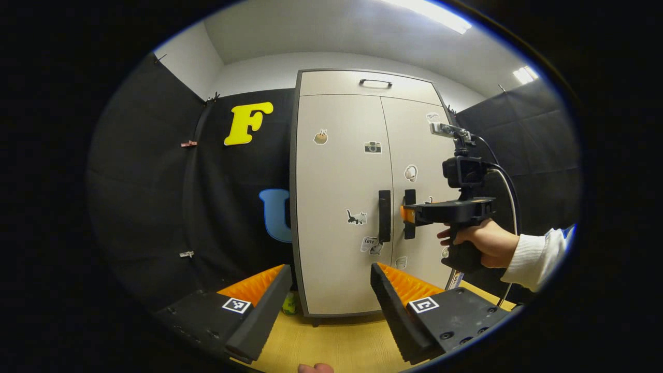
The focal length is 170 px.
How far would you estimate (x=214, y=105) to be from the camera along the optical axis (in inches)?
30.43

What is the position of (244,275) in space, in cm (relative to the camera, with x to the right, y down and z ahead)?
(-49.4, 56.6, 73.8)

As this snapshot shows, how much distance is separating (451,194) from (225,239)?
1.048m

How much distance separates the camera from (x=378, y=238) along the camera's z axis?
41.6 centimetres

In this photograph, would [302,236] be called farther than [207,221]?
No

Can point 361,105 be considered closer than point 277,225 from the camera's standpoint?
Yes

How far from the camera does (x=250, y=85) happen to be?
962mm

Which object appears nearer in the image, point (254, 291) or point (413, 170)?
point (254, 291)

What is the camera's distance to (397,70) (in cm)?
131.6

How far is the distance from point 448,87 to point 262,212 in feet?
7.403

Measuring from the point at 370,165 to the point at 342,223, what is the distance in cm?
18.5

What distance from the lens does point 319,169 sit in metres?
0.421

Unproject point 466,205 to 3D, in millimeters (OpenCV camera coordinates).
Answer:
(167, 24, 152)

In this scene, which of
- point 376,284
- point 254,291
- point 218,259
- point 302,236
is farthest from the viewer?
point 218,259

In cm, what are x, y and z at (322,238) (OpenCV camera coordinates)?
(-2.1, 14.8, 41.3)

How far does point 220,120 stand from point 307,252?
965 millimetres

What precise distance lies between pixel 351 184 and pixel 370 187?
0.165ft

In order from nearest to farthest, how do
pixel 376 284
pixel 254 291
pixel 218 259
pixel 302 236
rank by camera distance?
1. pixel 254 291
2. pixel 376 284
3. pixel 302 236
4. pixel 218 259

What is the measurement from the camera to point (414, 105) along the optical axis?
0.438 meters

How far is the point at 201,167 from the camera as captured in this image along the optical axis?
2.371 feet

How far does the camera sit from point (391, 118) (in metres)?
0.435

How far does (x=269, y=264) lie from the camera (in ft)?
2.517

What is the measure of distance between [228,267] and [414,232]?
37.77 inches
